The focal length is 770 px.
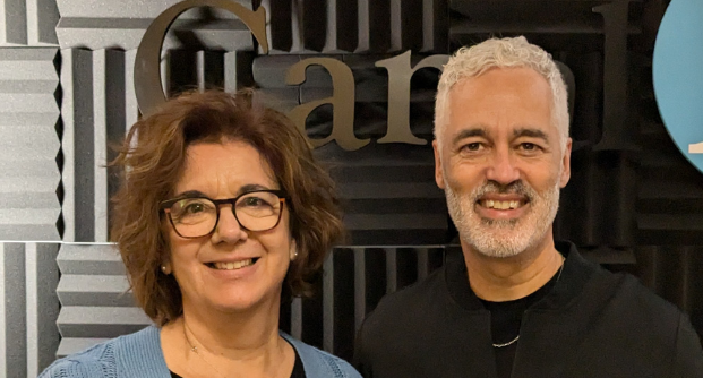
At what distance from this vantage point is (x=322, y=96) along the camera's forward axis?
7.68 ft

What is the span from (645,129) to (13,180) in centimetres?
192

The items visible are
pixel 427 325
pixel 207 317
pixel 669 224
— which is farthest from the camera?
pixel 669 224

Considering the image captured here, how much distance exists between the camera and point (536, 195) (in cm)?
166

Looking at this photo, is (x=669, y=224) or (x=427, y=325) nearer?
(x=427, y=325)

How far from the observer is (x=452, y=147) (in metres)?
1.72

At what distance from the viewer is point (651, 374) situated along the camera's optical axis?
1592 millimetres

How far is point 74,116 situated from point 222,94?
1.07 meters

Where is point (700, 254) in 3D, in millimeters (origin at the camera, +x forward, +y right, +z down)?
(2235, 1048, 195)

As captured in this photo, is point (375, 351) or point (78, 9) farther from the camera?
point (78, 9)

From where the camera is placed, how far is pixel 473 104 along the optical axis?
170 cm

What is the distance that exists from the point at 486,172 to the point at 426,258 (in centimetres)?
67

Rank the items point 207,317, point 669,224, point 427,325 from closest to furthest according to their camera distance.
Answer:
point 207,317 → point 427,325 → point 669,224

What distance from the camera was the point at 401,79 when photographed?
226 cm

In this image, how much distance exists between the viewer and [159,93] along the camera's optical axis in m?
2.31

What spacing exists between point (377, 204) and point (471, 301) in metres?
0.68

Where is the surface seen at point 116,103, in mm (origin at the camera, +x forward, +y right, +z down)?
(2413, -712, -258)

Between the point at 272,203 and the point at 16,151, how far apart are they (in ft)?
4.28

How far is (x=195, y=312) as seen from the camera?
4.85 ft

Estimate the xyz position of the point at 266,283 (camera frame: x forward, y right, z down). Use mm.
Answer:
(1439, -157, 176)

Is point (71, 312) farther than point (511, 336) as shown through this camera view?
Yes

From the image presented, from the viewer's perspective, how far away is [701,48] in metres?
2.17

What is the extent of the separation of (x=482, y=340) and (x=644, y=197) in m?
0.89
